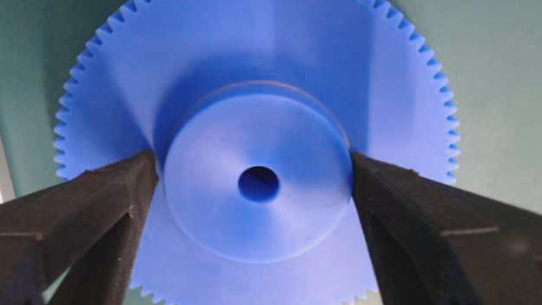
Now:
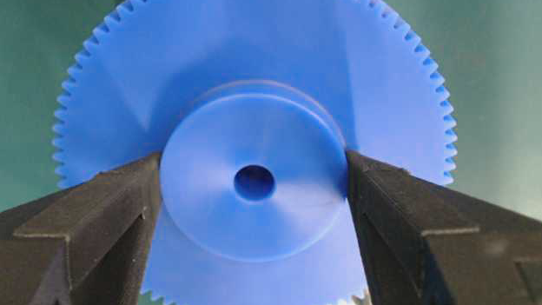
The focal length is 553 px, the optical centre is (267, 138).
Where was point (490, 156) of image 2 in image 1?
out of view
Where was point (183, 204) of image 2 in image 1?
moved
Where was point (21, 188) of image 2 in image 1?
out of view
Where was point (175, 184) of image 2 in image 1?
moved
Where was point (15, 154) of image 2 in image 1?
out of view
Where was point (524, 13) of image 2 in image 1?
out of view
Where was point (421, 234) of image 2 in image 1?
on the gripper
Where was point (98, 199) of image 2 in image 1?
on the gripper
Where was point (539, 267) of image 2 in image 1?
on the gripper
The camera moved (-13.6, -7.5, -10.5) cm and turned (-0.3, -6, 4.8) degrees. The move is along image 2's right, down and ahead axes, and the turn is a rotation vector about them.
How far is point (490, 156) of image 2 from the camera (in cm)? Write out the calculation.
In image 1: out of view, so can't triangulate
Estimated depth ≈ 26.1 cm
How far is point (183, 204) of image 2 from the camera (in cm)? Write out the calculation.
In image 1: it moved, so can't triangulate
Estimated depth ≈ 16.3 cm
